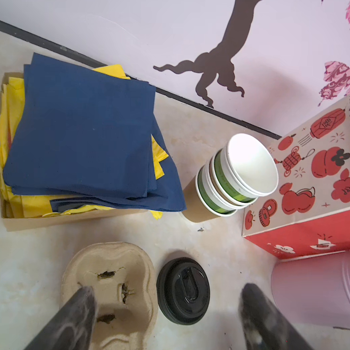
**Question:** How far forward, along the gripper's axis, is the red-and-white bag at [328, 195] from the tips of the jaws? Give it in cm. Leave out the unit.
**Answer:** 22.1

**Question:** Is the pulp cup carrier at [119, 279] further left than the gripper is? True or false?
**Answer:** true

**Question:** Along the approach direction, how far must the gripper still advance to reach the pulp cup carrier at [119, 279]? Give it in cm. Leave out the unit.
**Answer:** 14.6

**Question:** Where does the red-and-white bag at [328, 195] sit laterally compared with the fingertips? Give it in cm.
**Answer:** right by 24.6

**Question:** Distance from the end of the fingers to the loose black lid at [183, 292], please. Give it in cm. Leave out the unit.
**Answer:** 27.0

